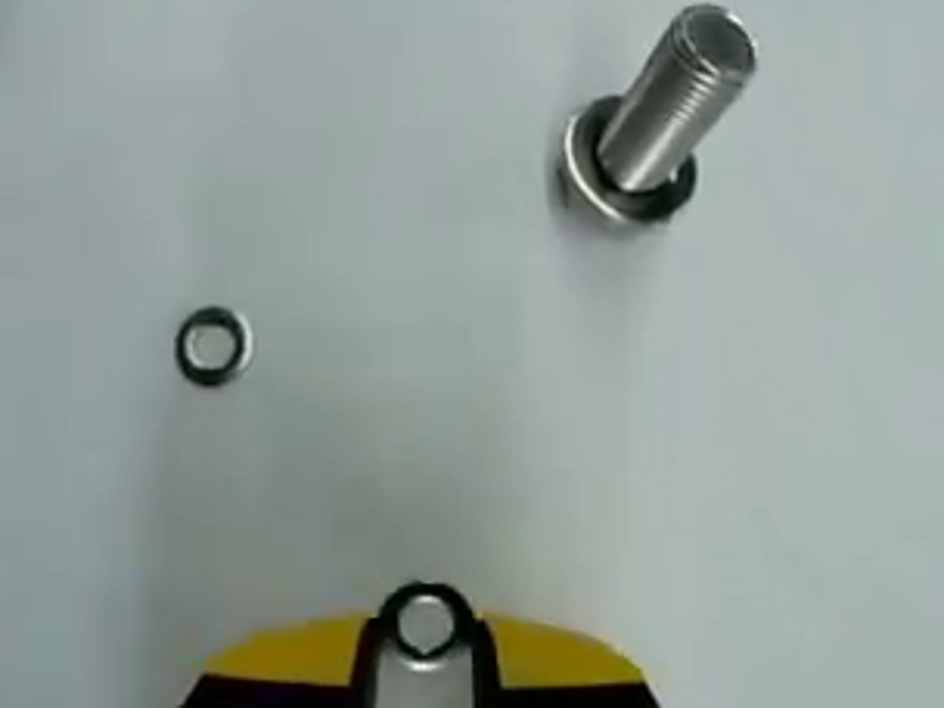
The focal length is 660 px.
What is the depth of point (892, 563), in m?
0.143
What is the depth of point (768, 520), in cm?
14.5
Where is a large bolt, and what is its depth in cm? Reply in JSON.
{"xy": [625, 163], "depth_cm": 13.9}
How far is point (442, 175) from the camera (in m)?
0.164
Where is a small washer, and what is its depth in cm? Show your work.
Pixel: (209, 321)
Edges: (184, 374), (241, 317)
Span in the image = √((241 − 184)² + (374 − 317)²) = 81 px
Physical span ≈ 1.9 cm
Depth = focal length × physical span / span in the image = 660 × 1.9 / 81 = 15.5 cm
